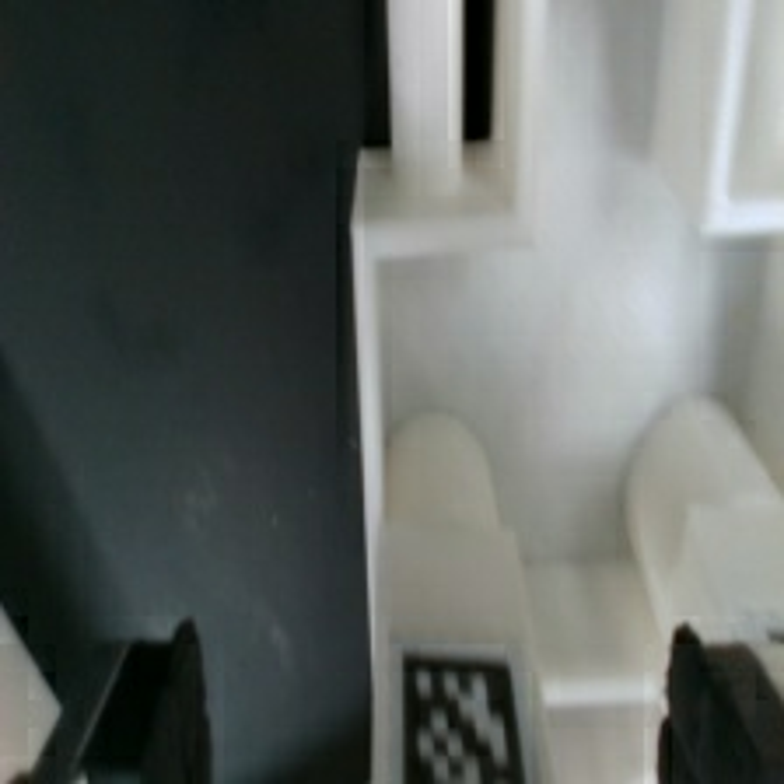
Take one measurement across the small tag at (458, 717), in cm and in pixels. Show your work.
Real size: about 2.0 cm
Edge pixels: (404, 717), (516, 717)
Size in the image = 516 - 404 = 112 px
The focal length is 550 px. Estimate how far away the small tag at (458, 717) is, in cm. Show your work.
Depth = focal length * real size / size in the image = 550 * 2.0 / 112 = 9.8 cm
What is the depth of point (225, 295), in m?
0.139
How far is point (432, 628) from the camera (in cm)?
10.8
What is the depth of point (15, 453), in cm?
15.1
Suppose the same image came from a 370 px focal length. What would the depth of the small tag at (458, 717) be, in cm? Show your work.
Depth = focal length * real size / size in the image = 370 * 2.0 / 112 = 6.6 cm
